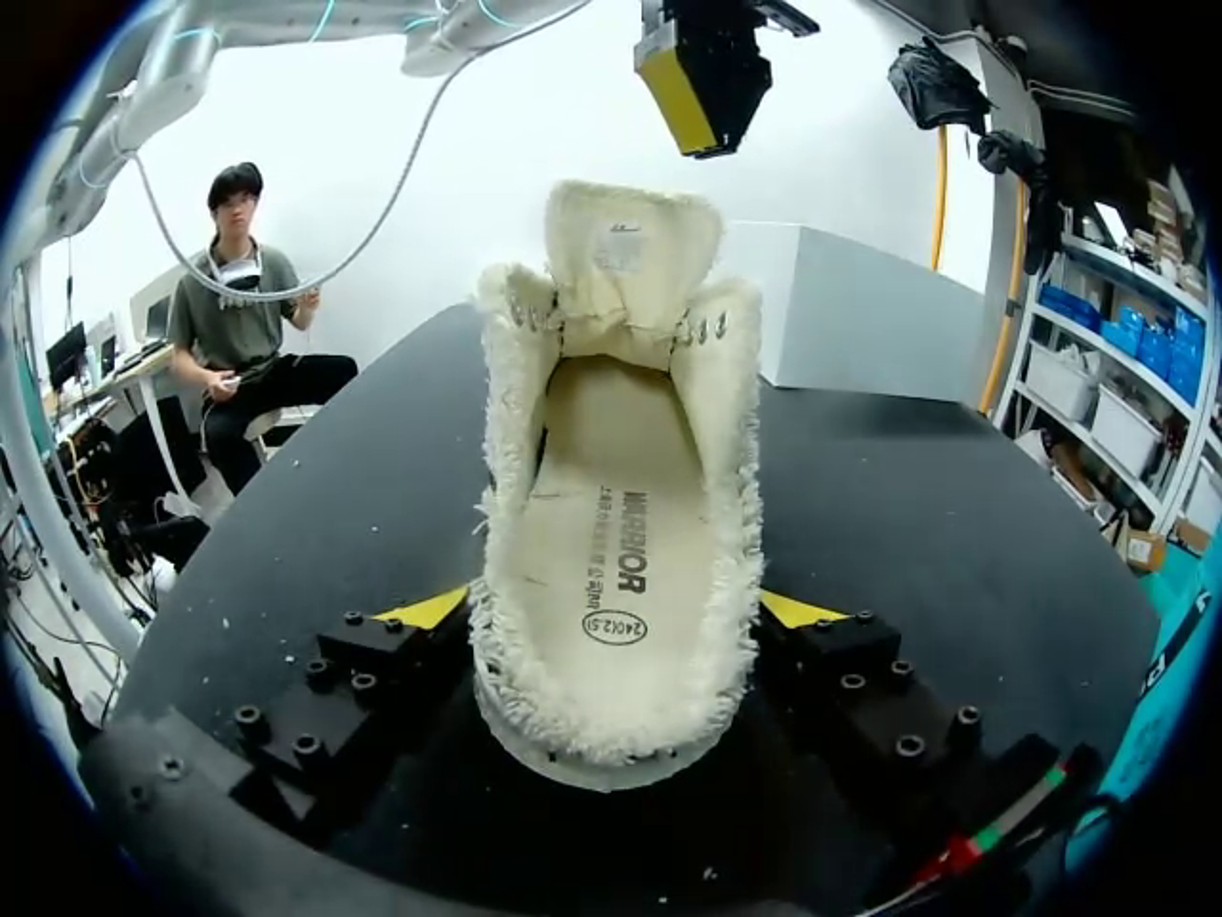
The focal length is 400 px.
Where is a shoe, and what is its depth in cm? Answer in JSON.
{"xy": [617, 593], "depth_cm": 10.8}
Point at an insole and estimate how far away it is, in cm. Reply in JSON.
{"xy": [613, 554], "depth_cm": 12.0}
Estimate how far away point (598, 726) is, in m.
0.07
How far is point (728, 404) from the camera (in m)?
0.11
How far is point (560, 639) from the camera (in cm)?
9.3
